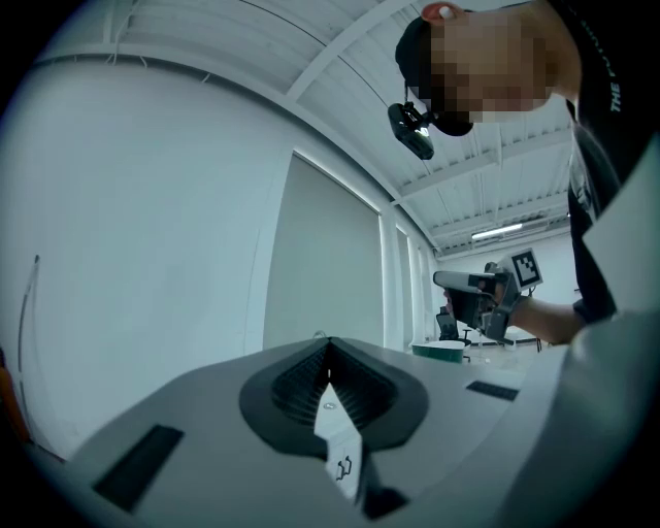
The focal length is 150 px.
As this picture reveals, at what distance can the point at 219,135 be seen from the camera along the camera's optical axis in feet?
2.226

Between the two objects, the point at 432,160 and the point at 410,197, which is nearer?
the point at 432,160

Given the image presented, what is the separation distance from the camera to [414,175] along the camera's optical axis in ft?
6.159

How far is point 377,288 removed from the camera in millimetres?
1864

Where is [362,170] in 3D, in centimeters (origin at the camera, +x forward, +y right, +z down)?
(173.4, 39.2, -114.5)

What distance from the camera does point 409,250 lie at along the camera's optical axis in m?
2.848

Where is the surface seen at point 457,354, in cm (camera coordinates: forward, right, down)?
(147.4, 160.2, 115.5)

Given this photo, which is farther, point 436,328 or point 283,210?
point 436,328

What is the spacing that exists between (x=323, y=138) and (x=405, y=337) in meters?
2.923

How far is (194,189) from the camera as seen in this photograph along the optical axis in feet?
1.922

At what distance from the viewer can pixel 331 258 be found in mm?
1395

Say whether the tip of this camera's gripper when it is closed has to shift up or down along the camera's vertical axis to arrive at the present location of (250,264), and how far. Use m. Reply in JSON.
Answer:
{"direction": "up", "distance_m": 0.047}

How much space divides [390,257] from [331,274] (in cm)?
105.3

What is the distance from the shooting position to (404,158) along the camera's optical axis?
1.613 m

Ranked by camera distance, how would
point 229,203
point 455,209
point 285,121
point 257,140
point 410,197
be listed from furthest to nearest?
point 455,209, point 410,197, point 285,121, point 257,140, point 229,203

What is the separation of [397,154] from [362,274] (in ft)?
5.000

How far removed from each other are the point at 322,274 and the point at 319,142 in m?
1.314

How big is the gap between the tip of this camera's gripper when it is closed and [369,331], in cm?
171.1

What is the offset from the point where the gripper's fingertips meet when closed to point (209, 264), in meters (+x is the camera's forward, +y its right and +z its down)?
(0.502, -0.565, -0.047)

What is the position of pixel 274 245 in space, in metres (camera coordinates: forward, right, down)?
(1.036, -0.386, -0.119)

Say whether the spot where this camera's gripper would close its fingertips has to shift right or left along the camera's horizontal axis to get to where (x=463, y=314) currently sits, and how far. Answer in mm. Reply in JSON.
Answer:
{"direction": "right", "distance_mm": 237}

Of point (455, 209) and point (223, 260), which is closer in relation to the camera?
point (223, 260)

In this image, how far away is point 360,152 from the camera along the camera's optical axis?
1.569m

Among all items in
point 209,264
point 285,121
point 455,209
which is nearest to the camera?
point 209,264

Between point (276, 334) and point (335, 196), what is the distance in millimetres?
1416

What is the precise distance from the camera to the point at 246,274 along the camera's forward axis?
2.386ft

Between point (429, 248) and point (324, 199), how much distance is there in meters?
3.523
